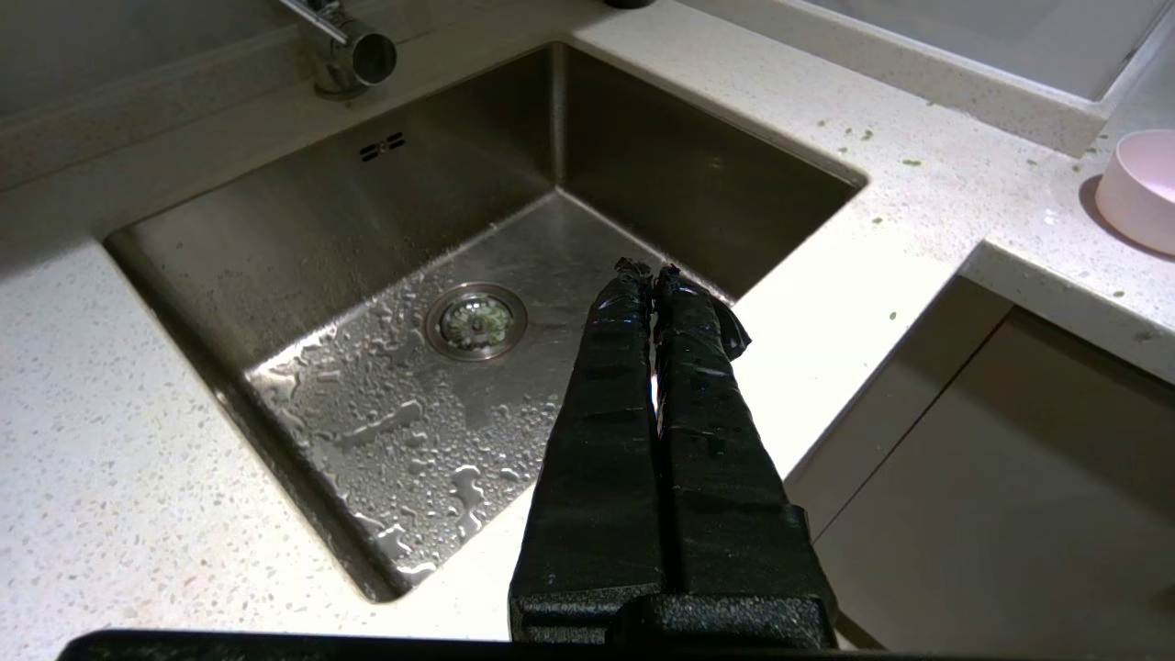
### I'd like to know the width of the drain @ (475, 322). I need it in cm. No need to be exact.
Around 11 cm

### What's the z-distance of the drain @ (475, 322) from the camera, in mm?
Around 677 mm

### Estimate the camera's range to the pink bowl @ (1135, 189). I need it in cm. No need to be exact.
Around 45 cm

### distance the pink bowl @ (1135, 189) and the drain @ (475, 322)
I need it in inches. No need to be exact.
Around 23 in

